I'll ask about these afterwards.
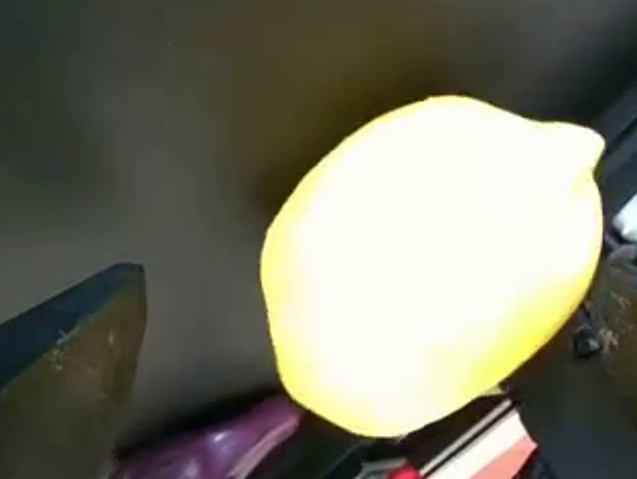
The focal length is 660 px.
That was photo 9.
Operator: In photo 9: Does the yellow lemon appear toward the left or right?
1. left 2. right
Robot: 2
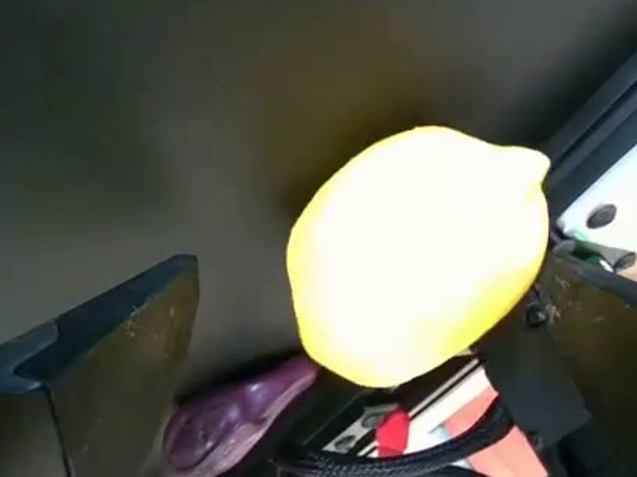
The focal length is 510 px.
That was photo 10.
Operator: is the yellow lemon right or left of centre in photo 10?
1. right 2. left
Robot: 1
